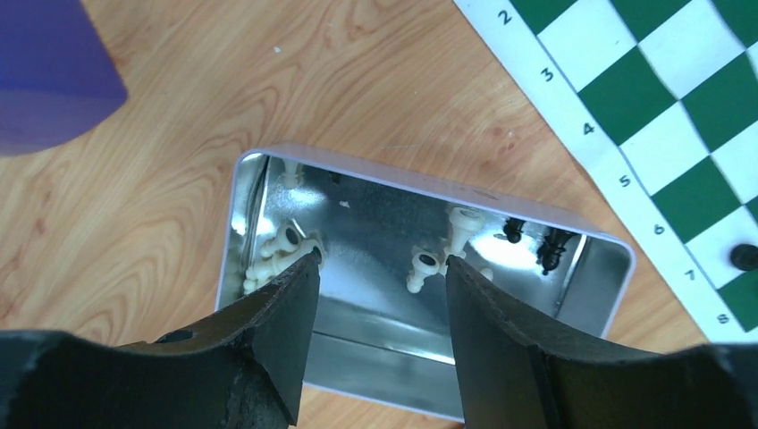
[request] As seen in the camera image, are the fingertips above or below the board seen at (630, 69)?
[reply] Below.
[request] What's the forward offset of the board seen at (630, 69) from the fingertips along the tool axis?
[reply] Approx. 10.6 centimeters.
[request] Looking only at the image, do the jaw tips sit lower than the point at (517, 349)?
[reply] No.
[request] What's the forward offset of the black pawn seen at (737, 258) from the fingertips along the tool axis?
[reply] Approx. 4.0 centimeters.
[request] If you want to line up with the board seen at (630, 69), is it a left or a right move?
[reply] Right.
